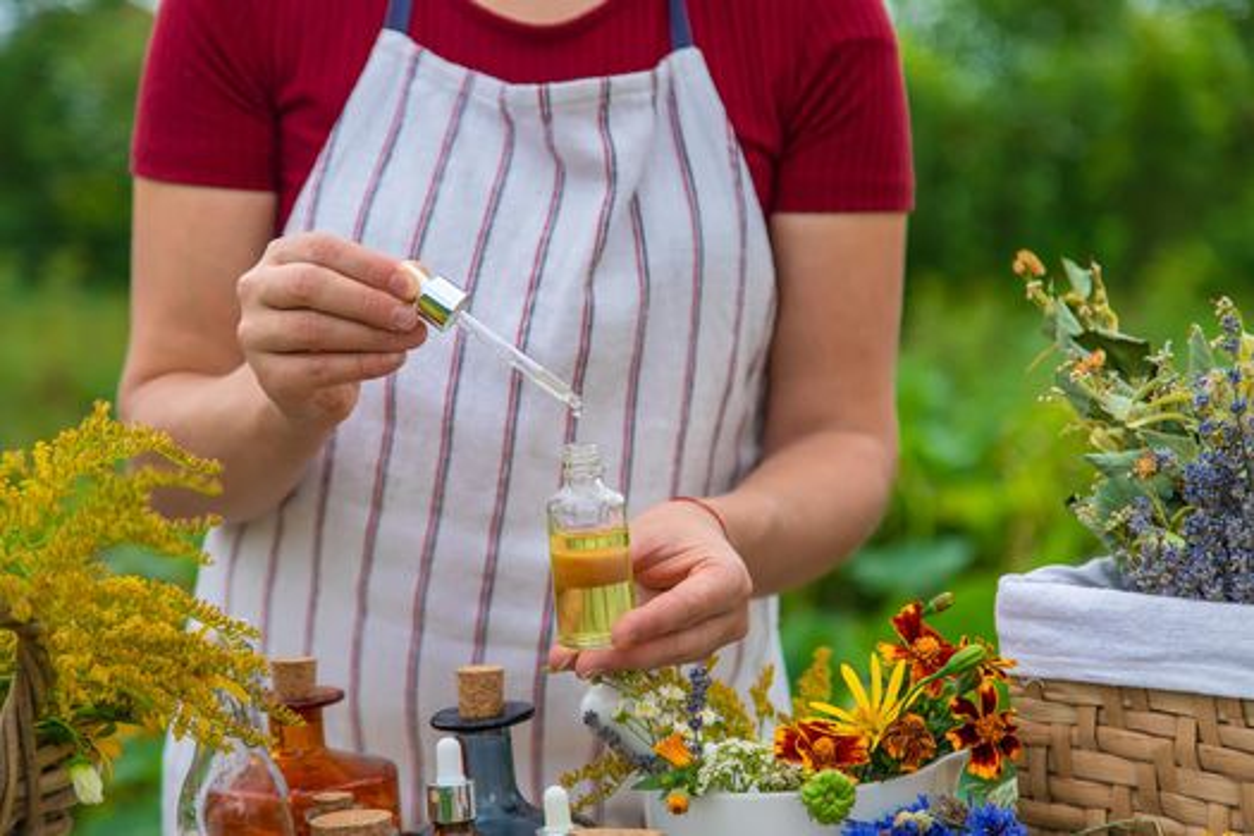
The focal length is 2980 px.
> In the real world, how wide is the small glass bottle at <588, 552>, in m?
roughly 0.036 meters
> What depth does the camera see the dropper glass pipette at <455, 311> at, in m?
The dropper glass pipette at <455, 311> sits about 1.407 meters away.
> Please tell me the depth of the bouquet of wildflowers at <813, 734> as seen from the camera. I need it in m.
I'd estimate 1.342 meters.
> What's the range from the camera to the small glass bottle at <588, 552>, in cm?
Estimated at 139.5 centimeters.
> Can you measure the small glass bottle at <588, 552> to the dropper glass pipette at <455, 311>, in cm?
13.0 centimeters or so.
